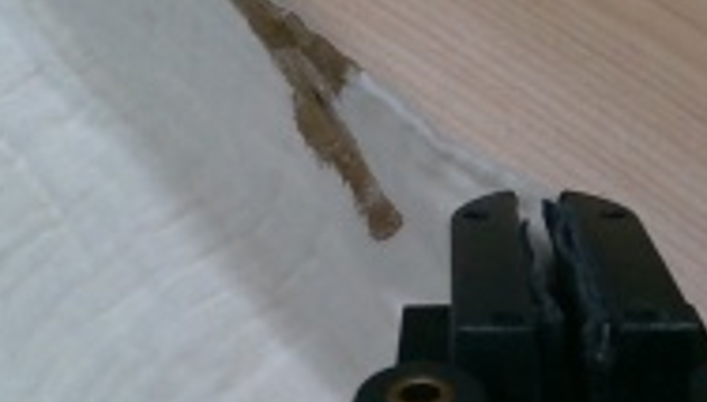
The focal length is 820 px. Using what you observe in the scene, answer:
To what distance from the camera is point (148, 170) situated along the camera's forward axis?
0.20 meters

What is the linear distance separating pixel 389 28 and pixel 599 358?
147 mm

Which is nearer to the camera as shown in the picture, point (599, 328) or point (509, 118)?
point (599, 328)

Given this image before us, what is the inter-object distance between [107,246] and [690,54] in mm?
140

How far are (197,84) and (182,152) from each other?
2.0 centimetres

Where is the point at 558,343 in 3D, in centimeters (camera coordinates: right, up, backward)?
(2.0, -1.4, -7.9)

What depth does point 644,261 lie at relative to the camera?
0.266 ft

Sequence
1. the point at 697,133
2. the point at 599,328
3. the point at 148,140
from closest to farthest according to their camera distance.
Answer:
the point at 599,328 → the point at 697,133 → the point at 148,140

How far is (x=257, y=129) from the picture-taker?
0.20 m

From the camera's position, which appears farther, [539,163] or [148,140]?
[148,140]

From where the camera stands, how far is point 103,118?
0.21m

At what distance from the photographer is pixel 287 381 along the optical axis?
0.16m

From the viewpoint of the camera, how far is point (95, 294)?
180mm

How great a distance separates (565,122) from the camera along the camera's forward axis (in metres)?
0.18

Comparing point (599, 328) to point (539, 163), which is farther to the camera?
point (539, 163)

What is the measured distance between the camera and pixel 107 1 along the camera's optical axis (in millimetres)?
228

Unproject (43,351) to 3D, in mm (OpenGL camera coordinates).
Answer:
(-61, -30, -175)

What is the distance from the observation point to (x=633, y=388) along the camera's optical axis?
0.07 meters

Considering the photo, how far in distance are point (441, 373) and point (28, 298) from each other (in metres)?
0.13

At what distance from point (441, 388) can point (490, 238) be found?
2.6cm

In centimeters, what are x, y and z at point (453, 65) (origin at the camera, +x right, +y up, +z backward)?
(2.5, 3.3, -19.7)

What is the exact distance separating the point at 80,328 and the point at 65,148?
0.05 m

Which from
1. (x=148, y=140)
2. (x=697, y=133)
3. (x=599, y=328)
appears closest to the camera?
(x=599, y=328)
